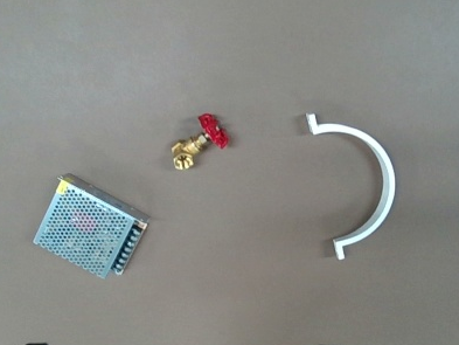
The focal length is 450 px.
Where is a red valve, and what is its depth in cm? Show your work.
Position in the image: (209, 123)
Endpoints: (203, 115), (224, 146)
Apparent span = sqrt((224 - 203)**2 + (146 - 115)**2) = 37 px
Physical span ~ 4.6 cm
Depth = focal length * physical span / apparent span = 450 * 4.6 / 37 = 55.9 cm
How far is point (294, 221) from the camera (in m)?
0.625
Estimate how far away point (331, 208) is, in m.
0.619
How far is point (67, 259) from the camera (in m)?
0.625
